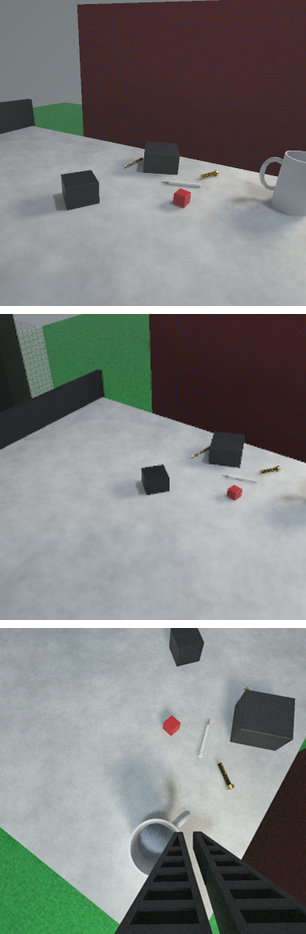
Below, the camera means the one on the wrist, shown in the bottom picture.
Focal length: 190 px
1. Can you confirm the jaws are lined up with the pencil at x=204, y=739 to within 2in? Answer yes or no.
no
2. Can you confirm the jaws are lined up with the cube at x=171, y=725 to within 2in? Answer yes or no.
no
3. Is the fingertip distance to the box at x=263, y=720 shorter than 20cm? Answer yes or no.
no
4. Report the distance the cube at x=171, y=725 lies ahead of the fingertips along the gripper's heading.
~0.286m
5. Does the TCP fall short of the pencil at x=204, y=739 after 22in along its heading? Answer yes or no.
no
